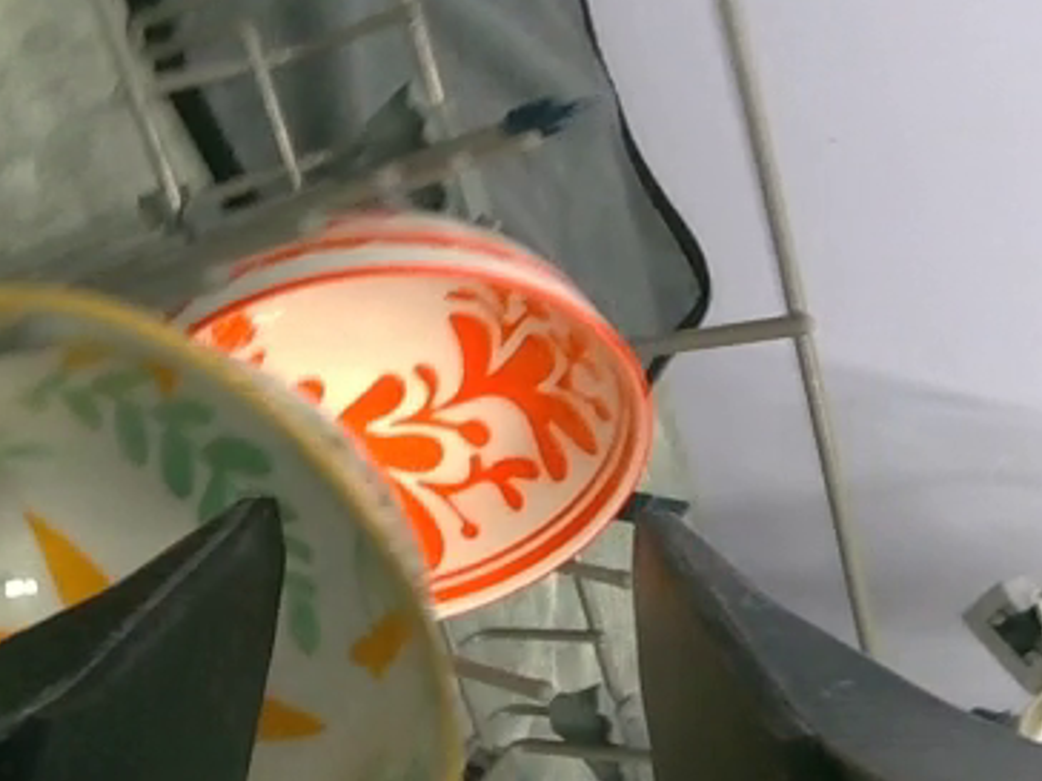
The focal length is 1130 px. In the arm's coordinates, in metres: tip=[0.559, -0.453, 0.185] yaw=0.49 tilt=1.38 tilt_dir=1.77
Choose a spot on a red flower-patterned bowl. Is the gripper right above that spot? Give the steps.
Red flower-patterned bowl: at (450, 347)
Where the gripper would land: (11, 594)
Gap right in the image ≈ 0.076 m
Gap up in the image ≈ 0.066 m
Image right, in the arm's axes = (cos(yaw), sin(yaw)) = (cos(0.49), sin(0.49)) = (0.882, 0.471)
Image up, in the arm's axes = (-sin(yaw), cos(yaw)) = (-0.471, 0.882)
Move = gap right × image right + gap up × image up = 0.076 × (0.882, 0.471) + 0.066 × (-0.471, 0.882) = (0.036, 0.094) m
New position = tip + move = (0.559, -0.453) + (0.036, 0.094) = (0.595, -0.359) m
Distance to move = √(0.036² + 0.094²) = 0.101 m
Lined up (within 0.02 m)? 0.101 ≥ 0.02, so no
